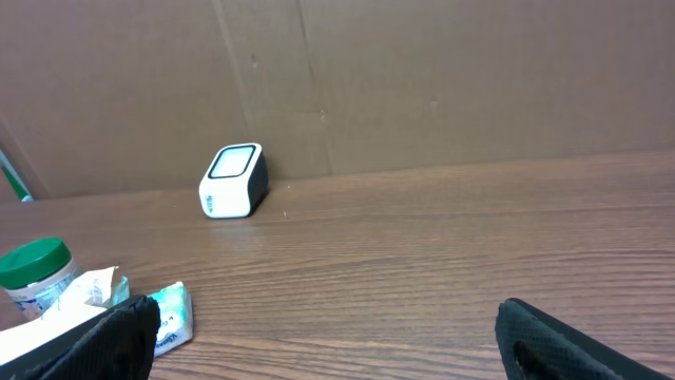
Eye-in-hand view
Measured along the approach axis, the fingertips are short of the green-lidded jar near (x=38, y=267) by 22.8 centimeters.
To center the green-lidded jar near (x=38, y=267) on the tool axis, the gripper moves 32.7 centimeters to the left and 16.2 centimeters down.
